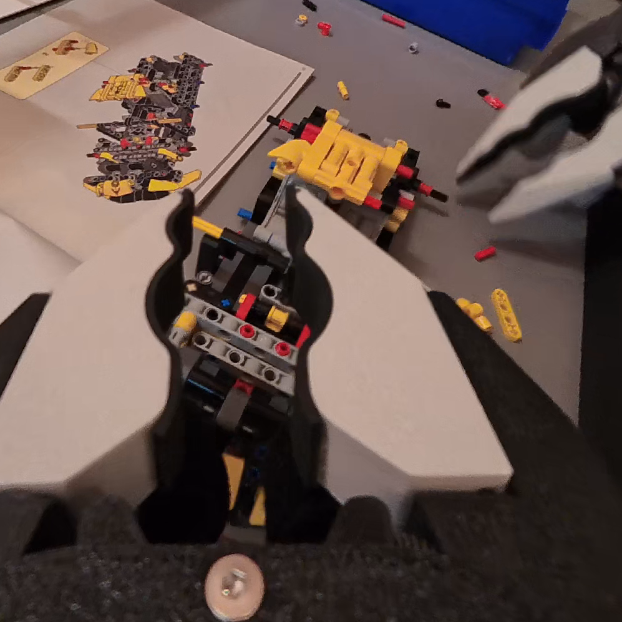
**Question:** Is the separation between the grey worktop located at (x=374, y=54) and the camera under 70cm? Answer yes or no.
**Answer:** Yes.

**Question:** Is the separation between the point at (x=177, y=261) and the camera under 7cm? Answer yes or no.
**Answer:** No.

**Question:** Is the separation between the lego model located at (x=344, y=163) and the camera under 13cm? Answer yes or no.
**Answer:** No.

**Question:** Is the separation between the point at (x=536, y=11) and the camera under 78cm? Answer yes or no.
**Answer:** Yes.

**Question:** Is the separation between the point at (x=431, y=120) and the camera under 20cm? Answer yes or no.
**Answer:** No.

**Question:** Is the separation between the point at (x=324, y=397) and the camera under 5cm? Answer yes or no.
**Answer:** No.

